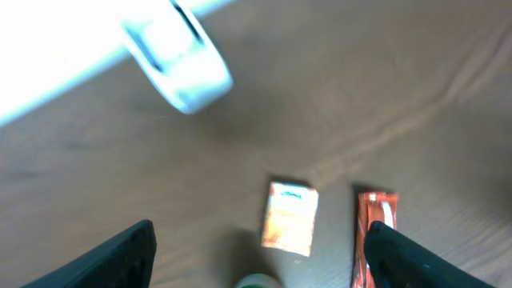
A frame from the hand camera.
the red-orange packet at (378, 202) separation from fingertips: 240 mm
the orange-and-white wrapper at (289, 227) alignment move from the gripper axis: 35 mm right, 137 mm down
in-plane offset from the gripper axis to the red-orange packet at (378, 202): 135 mm right, 115 mm down
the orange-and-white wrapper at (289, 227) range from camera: 287 mm
